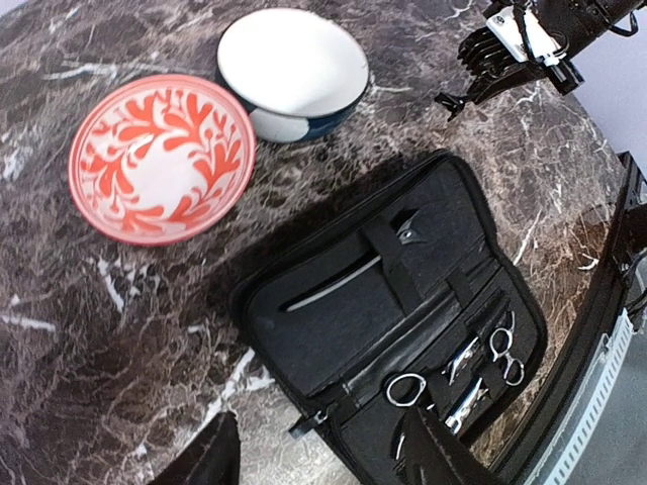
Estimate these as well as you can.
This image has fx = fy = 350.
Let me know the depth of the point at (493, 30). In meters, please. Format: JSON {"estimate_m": 0.178}
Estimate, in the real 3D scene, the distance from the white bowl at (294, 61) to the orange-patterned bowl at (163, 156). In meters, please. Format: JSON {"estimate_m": 0.125}
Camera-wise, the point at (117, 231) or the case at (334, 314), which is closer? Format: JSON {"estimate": "point at (117, 231)"}
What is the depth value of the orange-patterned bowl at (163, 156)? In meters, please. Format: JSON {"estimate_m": 0.224}
